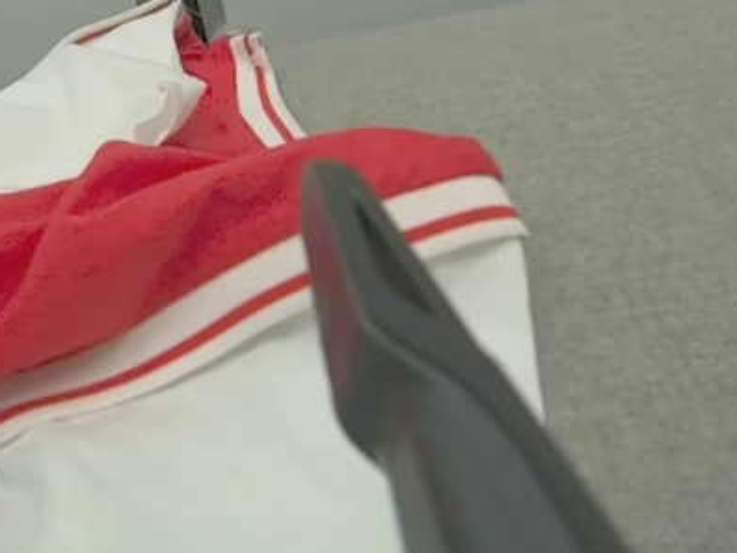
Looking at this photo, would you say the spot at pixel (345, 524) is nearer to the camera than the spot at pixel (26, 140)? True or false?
True
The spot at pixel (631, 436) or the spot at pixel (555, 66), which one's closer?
The spot at pixel (631, 436)
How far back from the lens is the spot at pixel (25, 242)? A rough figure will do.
21 centimetres
